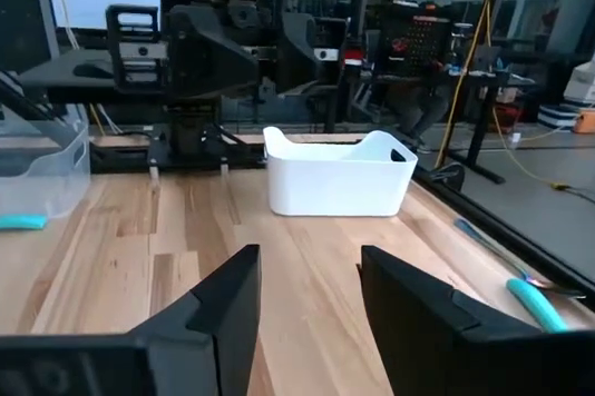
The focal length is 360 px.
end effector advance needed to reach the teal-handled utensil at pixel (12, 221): 260 millimetres
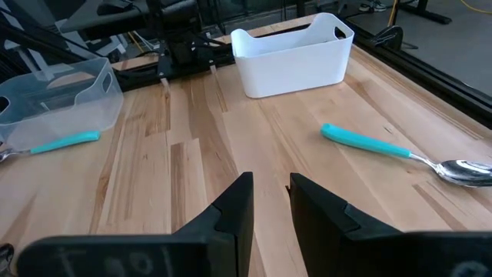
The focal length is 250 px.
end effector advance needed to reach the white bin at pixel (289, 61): 316 millimetres
